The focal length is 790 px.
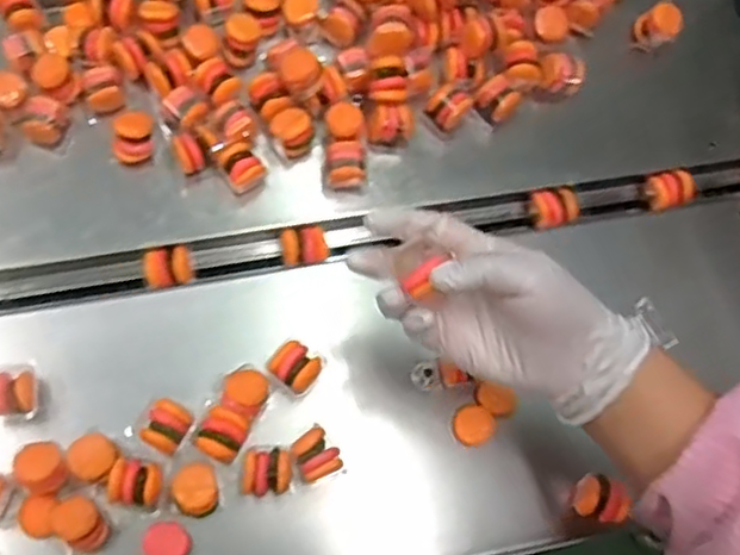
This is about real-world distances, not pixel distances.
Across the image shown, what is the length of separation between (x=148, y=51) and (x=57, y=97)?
3.06 inches

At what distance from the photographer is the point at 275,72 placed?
60.6 cm

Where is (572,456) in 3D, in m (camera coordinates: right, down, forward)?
(0.144, 0.129, 0.568)

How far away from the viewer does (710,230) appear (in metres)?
0.92

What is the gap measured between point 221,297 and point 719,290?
2.098 feet

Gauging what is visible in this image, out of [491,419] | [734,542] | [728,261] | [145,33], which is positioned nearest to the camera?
[734,542]

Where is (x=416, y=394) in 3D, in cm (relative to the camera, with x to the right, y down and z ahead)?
(3.3, 8.5, 57.1)

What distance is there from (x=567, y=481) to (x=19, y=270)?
43.2cm

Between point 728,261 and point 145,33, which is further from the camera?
point 728,261

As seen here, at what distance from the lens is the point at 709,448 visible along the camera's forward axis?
41.6 cm

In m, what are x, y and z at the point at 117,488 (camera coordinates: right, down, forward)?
(-0.160, 0.134, 0.486)

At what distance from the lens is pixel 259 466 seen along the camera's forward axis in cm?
50.5

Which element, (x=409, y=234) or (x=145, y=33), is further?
(x=145, y=33)

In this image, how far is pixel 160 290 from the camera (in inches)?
22.58

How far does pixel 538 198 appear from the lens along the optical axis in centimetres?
64.5

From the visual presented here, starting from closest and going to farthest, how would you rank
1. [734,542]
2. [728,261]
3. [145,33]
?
[734,542] < [145,33] < [728,261]

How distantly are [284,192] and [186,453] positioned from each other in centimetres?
44.3

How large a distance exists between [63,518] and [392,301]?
0.809 ft

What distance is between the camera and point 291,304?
580 mm

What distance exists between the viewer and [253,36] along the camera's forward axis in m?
0.63

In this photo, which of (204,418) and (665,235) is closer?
(204,418)

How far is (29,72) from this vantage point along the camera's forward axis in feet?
1.97

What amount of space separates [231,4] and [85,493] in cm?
39.6
